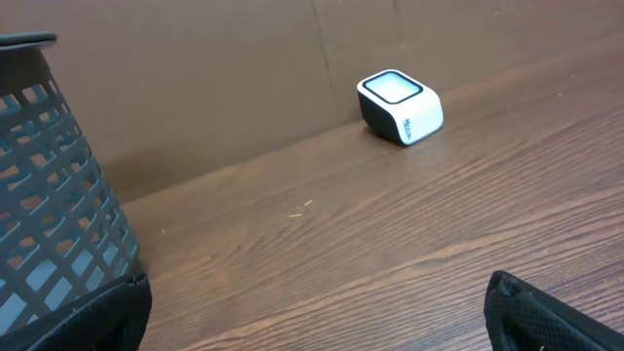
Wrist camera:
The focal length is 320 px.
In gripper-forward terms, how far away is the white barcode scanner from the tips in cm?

40.7 centimeters

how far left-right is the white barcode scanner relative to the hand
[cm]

13.0 centimeters to the right

